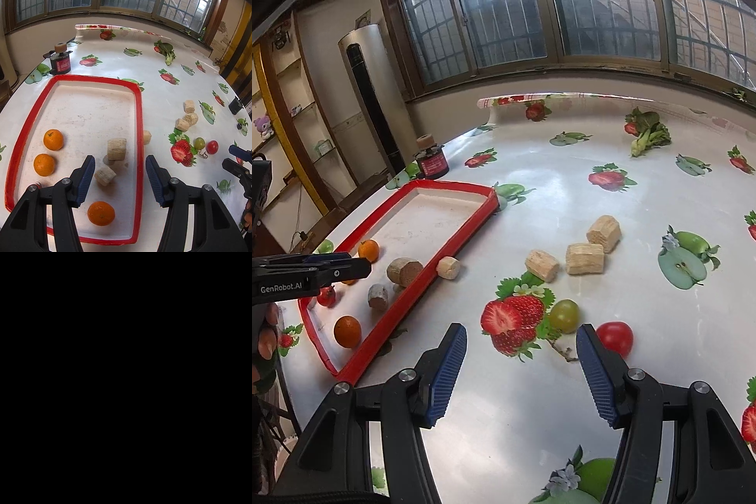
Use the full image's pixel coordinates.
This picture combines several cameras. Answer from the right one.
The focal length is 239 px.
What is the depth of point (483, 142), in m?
0.526
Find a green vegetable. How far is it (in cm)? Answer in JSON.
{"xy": [649, 135], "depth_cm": 37.8}
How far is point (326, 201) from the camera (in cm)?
149.8
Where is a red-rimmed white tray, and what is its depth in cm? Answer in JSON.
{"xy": [452, 242], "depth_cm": 25.8}
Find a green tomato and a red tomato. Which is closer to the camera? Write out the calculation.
Green tomato: pixel (564, 315), depth: about 18.4 cm
Red tomato: pixel (326, 296), depth: about 24.7 cm
Comparison: 18.4 < 24.7
Answer: green tomato
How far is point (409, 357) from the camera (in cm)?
20.2
